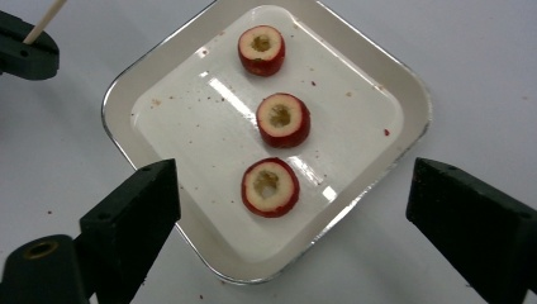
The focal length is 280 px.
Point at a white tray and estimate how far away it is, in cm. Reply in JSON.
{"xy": [184, 98], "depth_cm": 17.9}
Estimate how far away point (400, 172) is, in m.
0.154
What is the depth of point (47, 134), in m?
0.185
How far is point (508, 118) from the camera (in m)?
0.156
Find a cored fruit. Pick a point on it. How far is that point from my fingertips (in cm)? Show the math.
Where the fingertips would meet: at (289, 172), depth ≈ 11.2 cm
Cored fruit: at (271, 186), depth ≈ 14.0 cm
Forward = object depth - fingertip depth = 14.0 - 11.2 = 2.8 cm
Right of the fingertips ≈ -0.7 cm
Down from the fingertips ≈ 0.9 cm
Straight-line distance = sqrt(forward^2 + right^2 + down^2) = sqrt(2.8^2 + (-0.7)^2 + 0.9^2) = 3.0 cm
